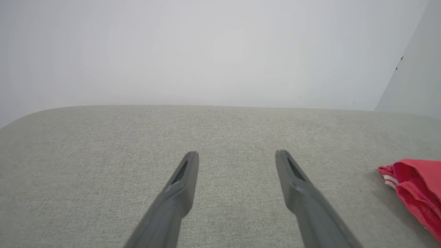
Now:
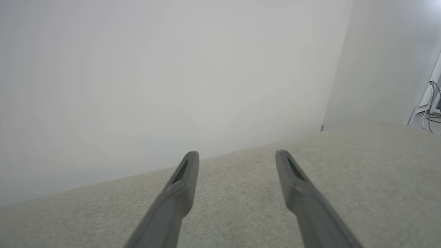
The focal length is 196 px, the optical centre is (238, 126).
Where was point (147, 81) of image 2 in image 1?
[242, 49]
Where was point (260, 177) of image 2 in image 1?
[298, 114]
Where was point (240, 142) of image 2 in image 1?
[292, 105]
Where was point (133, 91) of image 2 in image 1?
[232, 54]
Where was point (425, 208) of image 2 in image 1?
[393, 147]
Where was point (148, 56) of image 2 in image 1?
[246, 33]
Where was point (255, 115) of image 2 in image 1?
[308, 87]
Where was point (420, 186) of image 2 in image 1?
[401, 141]
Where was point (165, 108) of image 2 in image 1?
[247, 69]
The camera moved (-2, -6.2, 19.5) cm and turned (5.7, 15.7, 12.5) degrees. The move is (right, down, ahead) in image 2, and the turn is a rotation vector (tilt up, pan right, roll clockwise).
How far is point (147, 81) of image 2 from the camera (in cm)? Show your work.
In image 1: (242, 49)
Lens distortion: small
Without the rotation = (242, 49) rotated by (-5.7, -15.7, -12.5) degrees = (173, 75)
Parallax in x = 173 - 147 = 26 px
Pixels from centre = 173 - 238 = -65 px
Depth = (focal length * move right - pixels from centre * move ahead) / parallax = (196 * (-2) - (-65) * 19.5) / 26 = (-392 - (-1267.5)) / 26 = 875.5 / 26 = 33.7 cm
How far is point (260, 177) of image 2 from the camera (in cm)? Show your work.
In image 1: (298, 114)
Lens distortion: small
Without the rotation = (298, 114) rotated by (-5.7, -15.7, -12.5) degrees = (241, 127)
Parallax in y = 127 - 177 = -50 px
Pixels from centre = 127 - 126 = 1 px
Depth = (focal length * move down - pixels from centre * move ahead) / parallax = (196 * (-6.2) - 1 * 19.5) / (-50) = (-1215.2 - 19.5) / (-50) = -1234.7 / (-50) = 24.7 cm
